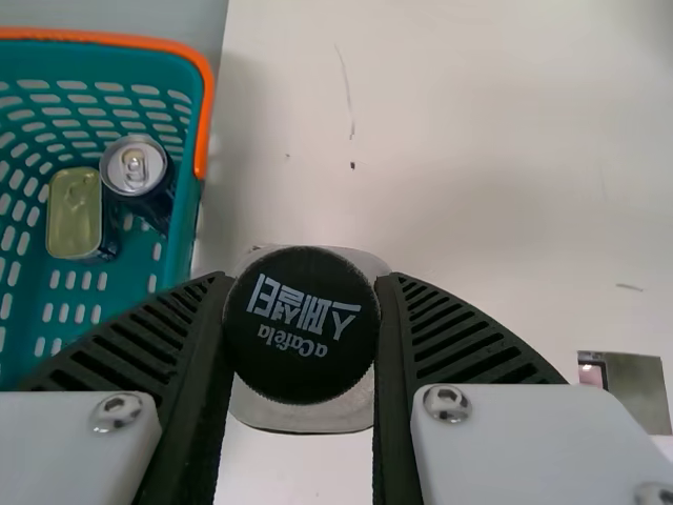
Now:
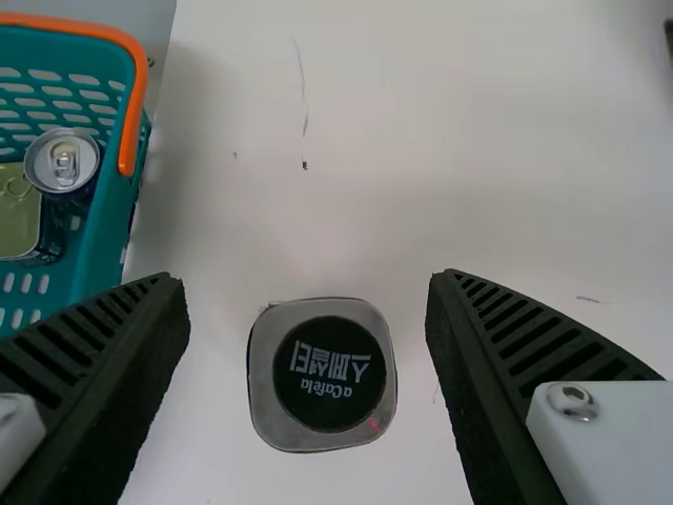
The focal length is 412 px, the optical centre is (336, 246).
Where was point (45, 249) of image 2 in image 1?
[105, 249]
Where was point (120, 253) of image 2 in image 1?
[188, 249]
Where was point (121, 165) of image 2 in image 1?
[196, 169]
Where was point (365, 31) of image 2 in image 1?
[404, 36]
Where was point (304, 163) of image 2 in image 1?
[352, 164]
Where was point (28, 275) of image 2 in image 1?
[88, 272]
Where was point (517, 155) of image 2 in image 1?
[552, 151]
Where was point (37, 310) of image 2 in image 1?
[98, 306]
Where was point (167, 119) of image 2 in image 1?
[223, 124]
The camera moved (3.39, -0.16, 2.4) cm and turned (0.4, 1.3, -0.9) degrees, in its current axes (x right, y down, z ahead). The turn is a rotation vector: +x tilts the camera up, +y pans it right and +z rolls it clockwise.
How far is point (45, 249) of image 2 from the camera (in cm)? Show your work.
In image 1: (105, 249)
Lens distortion: small
Without the rotation = (105, 249) rotated by (-0.4, -1.3, 0.9) degrees = (93, 248)
Parallax in x = 93 - 45 = 48 px
Pixels from centre = 93 - 336 = -243 px
Depth = (focal length * move right - pixels from centre * move ahead) / parallax = (412 * 3.39 - (-243) * 2.4) / 48 = (1396.68 - (-583.2)) / 48 = 1979.88 / 48 = 41.2 cm
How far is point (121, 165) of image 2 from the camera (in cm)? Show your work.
In image 1: (196, 169)
Lens distortion: small
Without the rotation = (196, 169) rotated by (-0.4, -1.3, 0.9) degrees = (187, 169)
Parallax in x = 187 - 121 = 66 px
Pixels from centre = 187 - 336 = -149 px
Depth = (focal length * move right - pixels from centre * move ahead) / parallax = (412 * 3.39 - (-149) * 2.4) / 66 = (1396.68 - (-357.6)) / 66 = 1754.28 / 66 = 26.6 cm
